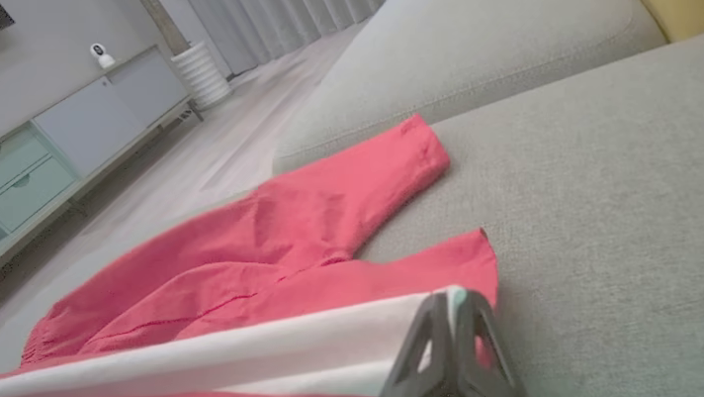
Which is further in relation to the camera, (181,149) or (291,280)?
(181,149)

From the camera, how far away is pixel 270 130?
2.382m

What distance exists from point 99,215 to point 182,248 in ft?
8.006

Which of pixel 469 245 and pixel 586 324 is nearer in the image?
pixel 586 324

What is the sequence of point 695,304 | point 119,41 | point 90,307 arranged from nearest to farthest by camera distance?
point 695,304 < point 90,307 < point 119,41

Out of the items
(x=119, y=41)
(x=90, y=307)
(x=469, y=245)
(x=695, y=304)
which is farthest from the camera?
(x=119, y=41)

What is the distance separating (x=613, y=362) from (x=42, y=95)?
10.797 feet

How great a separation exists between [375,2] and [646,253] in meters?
3.850

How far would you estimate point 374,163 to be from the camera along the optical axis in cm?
34.4

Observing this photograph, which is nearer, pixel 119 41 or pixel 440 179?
pixel 440 179

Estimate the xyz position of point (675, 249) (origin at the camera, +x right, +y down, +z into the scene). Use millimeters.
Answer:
(130, 19, 176)

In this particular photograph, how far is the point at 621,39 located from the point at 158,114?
2908 mm

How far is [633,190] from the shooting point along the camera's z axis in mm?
216

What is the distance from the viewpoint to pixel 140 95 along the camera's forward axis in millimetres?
3016

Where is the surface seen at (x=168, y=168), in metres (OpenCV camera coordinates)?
(-0.891, -0.133, 2.675)

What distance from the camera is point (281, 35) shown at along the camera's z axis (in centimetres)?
412.0

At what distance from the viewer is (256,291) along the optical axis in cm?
28.7

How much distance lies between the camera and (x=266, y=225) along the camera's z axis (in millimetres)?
347

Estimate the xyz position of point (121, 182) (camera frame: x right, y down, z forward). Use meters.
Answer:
(-1.219, -0.068, 2.927)

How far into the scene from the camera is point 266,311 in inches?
10.02

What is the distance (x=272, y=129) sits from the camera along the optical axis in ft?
7.761

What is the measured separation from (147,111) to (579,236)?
310.5 cm

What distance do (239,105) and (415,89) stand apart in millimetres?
2722
